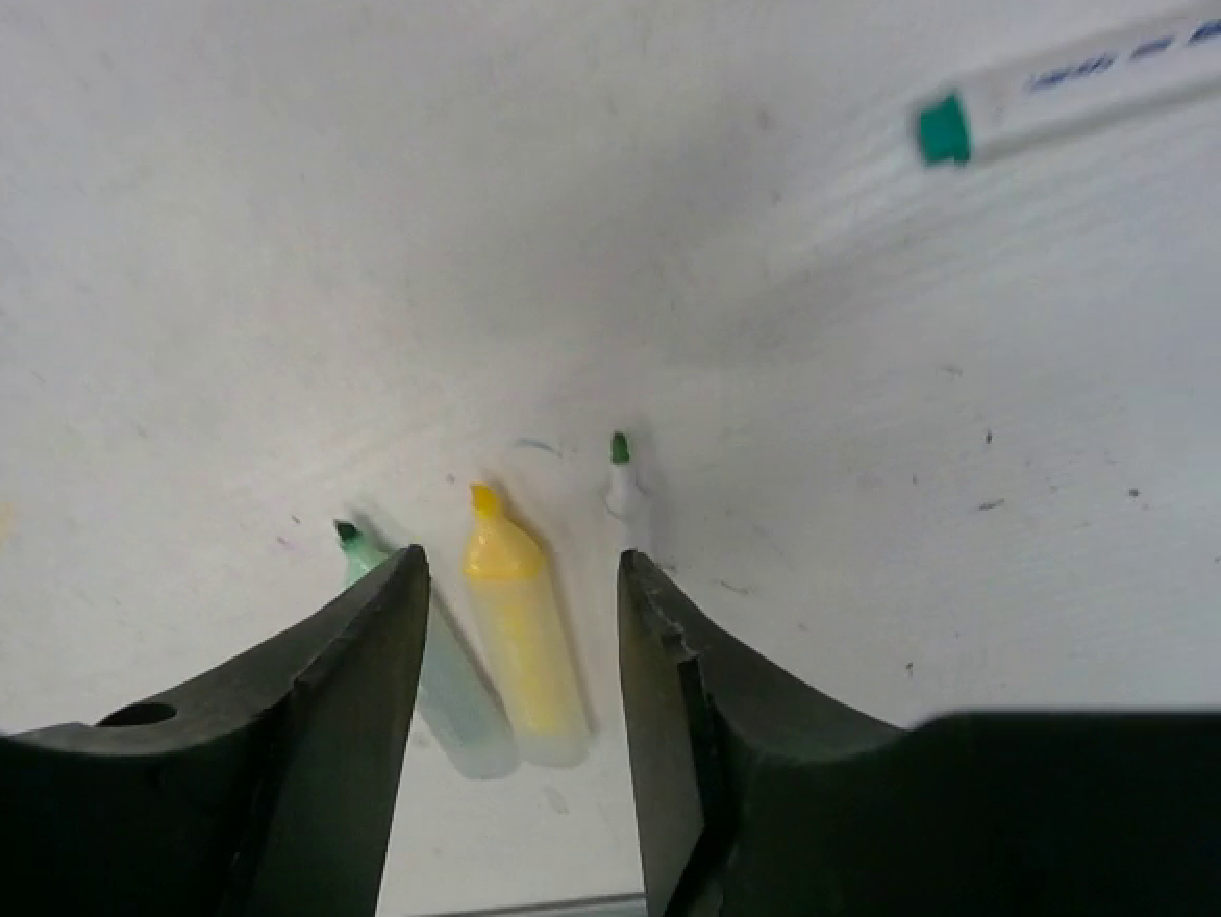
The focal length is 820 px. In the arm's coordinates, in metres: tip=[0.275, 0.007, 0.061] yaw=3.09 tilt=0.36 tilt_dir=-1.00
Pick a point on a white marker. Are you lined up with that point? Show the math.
White marker: pixel (1076, 88)
Going straight down, the gripper lands at: (583, 415)
Offset right in the image ≈ 0.085 m
Offset up in the image ≈ 0.075 m
Image right, in the arm's axes = (cos(yaw), sin(yaw)) = (cos(3.09), sin(3.09)) = (-0.999, 0.052)
Image up, in the arm's axes = (-sin(yaw), cos(yaw)) = (-0.052, -0.999)
Move = offset right * image right + offset up * image up = 0.085 * (-0.999, 0.052) + 0.075 * (-0.052, -0.999) = (-0.089, -0.071) m
Target = tip + move = (0.275, 0.007) + (-0.089, -0.071) = (0.186, -0.064) m
Distance to move = sqrt((-0.089)^2 + (-0.071)^2) = 0.114 m
Lined up (within 0.02 m)? 0.114 >= 0.02, so no
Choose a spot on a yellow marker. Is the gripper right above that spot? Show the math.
Yellow marker: pixel (505, 567)
Going straight down, the gripper lands at: (583, 415)
Offset right in the image ≈ -0.018 m
Offset up in the image ≈ -0.042 m
Image right, in the arm's axes = (cos(yaw), sin(yaw)) = (cos(3.09), sin(3.09)) = (-0.999, 0.052)
Image up, in the arm's axes = (-sin(yaw), cos(yaw)) = (-0.052, -0.999)
Move = offset right * image right + offset up * image up = -0.018 * (-0.999, 0.052) + (-0.042) * (-0.052, -0.999) = (0.020, 0.041) m
Target = tip + move = (0.275, 0.007) + (0.020, 0.041) = (0.295, 0.048) m
Distance to move = sqrt(0.020^2 + 0.041^2) = 0.046 m
Lined up (within 0.02 m)? 0.046 >= 0.02, so no
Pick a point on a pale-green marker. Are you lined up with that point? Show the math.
Pale-green marker: pixel (463, 717)
Going straight down, the gripper lands at: (583, 415)
Offset right in the image ≈ -0.038 m
Offset up in the image ≈ -0.119 m
Image right, in the arm's axes = (cos(yaw), sin(yaw)) = (cos(3.09), sin(3.09)) = (-0.999, 0.052)
Image up, in the arm's axes = (-sin(yaw), cos(yaw)) = (-0.052, -0.999)
Move = offset right * image right + offset up * image up = -0.038 * (-0.999, 0.052) + (-0.119) * (-0.052, -0.999) = (0.044, 0.117) m
Target = tip + move = (0.275, 0.007) + (0.044, 0.117) = (0.319, 0.124) m
Distance to move = sqrt(0.044^2 + 0.117^2) = 0.125 m
Lined up (within 0.02 m)? 0.125 >= 0.02, so no
